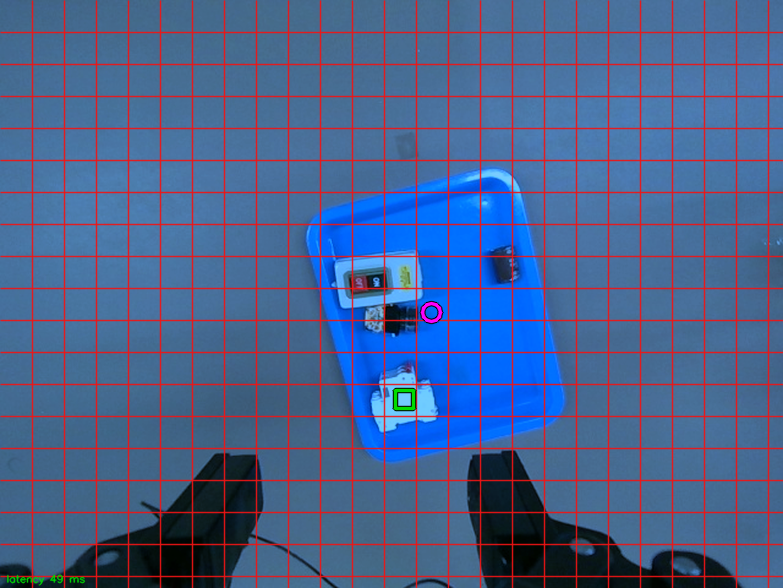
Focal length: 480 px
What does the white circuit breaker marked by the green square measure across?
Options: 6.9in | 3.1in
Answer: 3.1in
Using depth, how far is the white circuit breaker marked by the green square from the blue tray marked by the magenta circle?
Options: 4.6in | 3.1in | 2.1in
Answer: 4.6in
